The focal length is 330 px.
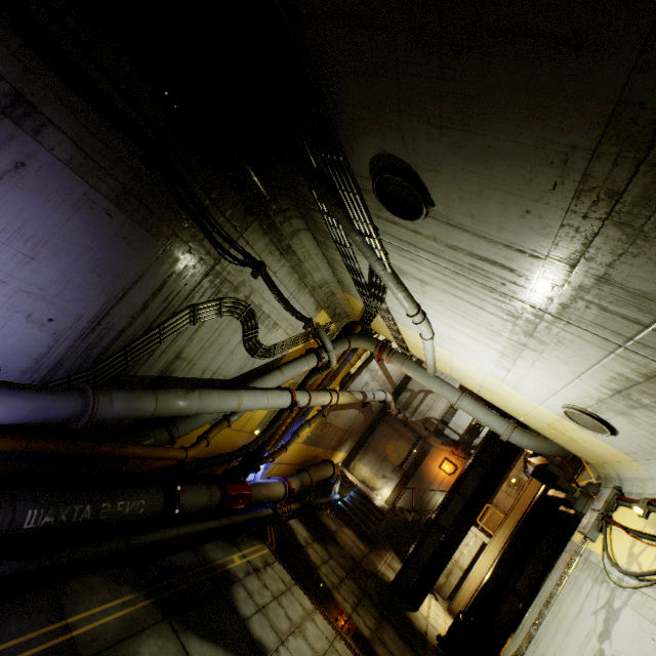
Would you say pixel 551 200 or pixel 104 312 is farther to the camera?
pixel 104 312

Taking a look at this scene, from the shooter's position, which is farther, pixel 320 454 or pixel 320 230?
pixel 320 454

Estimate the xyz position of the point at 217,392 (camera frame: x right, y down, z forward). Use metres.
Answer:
(-2.27, 1.32, 6.75)

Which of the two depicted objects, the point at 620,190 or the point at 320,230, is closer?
the point at 620,190

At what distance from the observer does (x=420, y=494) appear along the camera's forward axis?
63.7 feet

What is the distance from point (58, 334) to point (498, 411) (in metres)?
14.4

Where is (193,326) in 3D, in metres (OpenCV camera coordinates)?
(-2.76, -0.03, 6.72)

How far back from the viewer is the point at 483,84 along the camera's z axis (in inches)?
94.1

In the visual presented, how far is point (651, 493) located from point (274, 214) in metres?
8.82

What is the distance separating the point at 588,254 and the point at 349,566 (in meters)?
13.1

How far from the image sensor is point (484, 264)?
4184mm

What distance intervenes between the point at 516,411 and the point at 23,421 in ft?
32.0

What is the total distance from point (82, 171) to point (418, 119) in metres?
4.11

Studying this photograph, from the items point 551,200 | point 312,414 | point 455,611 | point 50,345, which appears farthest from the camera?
point 455,611

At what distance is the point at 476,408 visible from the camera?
9.59 meters

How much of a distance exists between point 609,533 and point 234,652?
7.39 m

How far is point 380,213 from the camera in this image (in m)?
4.77

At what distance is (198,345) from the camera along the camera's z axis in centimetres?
709

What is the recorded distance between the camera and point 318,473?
47.8 feet

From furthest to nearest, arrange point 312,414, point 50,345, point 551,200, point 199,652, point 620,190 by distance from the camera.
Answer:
1. point 312,414
2. point 199,652
3. point 50,345
4. point 551,200
5. point 620,190

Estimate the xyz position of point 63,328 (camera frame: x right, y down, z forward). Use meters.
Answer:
(-3.97, 0.01, 4.91)

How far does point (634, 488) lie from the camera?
6.49 m

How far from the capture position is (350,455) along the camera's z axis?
21469 mm
